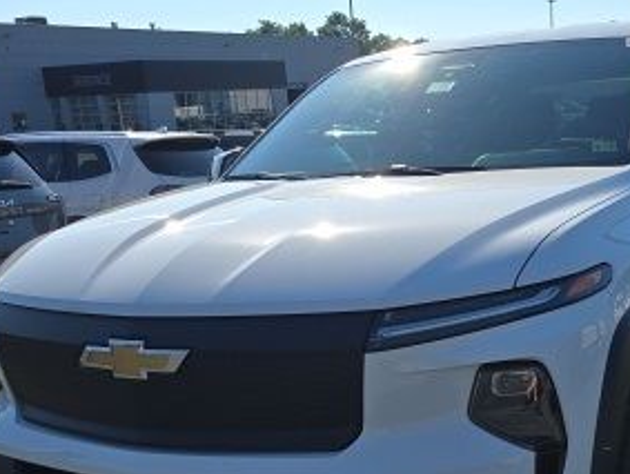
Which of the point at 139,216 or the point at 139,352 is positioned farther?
the point at 139,216

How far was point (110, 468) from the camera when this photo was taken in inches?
101

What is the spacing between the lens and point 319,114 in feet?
13.9

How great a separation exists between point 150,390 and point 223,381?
21cm

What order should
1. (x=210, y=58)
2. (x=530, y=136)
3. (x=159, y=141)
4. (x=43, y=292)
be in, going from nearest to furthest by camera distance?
(x=43, y=292) < (x=530, y=136) < (x=159, y=141) < (x=210, y=58)

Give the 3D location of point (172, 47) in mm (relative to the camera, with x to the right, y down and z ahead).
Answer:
(-7183, -9680, 57843)

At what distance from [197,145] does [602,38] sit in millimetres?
8495

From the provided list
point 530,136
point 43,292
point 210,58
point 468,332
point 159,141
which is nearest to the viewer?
point 468,332

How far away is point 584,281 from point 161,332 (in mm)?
982

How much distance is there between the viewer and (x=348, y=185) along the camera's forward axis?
11.0 ft

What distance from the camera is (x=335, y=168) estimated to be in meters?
3.80

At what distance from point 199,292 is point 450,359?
0.62 meters

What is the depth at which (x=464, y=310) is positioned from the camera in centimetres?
227

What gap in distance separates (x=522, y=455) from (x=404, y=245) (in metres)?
0.57

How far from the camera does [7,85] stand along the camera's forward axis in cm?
5080

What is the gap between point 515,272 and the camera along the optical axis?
233 cm

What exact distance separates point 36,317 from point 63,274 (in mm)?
131

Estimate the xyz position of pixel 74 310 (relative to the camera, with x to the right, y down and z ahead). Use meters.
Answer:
(-0.58, 0.18, 2.68)

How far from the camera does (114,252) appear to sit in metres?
2.86

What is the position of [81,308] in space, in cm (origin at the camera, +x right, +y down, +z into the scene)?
(-56, 18, 267)

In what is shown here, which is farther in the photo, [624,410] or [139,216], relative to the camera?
[139,216]

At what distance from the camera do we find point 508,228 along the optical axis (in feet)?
8.30

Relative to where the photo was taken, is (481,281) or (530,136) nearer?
(481,281)
